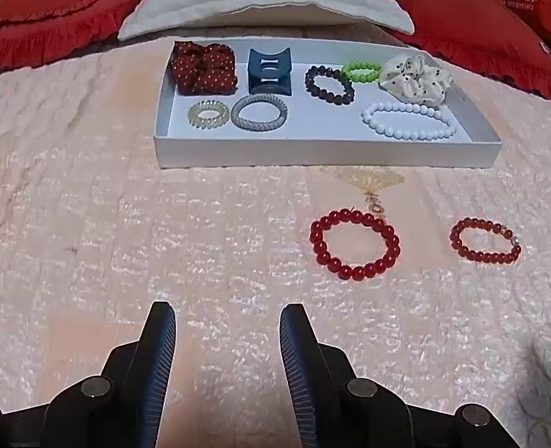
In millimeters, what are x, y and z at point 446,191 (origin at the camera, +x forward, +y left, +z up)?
(333, -158, 29)

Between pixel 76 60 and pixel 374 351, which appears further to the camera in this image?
pixel 76 60

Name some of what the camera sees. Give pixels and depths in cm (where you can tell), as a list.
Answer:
- dark bead bracelet (330,84)
- dark red dotted scrunchie (203,65): 40.4 cm
- blue hair clip (270,71): 40.3 cm
- yellowish coil hair tie (210,114)
- green bead bracelet (361,71)
- white tray (325,149): 32.5 cm

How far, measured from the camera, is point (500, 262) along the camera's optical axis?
0.281 meters

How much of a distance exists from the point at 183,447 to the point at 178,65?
36.1 centimetres

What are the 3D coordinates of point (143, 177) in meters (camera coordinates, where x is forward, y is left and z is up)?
(0.313, 0.111, 0.039)

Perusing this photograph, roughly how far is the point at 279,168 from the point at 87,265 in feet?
0.582

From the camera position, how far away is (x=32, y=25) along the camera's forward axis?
432 millimetres

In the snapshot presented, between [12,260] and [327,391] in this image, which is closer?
[327,391]

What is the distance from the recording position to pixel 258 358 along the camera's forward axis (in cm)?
22.0

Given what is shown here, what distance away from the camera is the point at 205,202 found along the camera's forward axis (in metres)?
0.299

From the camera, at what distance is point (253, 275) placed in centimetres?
25.8

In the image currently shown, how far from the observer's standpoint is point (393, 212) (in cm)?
30.9

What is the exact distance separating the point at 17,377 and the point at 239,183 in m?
0.222

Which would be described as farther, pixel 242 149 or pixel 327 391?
pixel 242 149

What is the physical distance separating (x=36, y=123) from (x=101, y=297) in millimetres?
251

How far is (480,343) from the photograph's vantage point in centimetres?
23.3

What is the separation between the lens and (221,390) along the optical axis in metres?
0.204
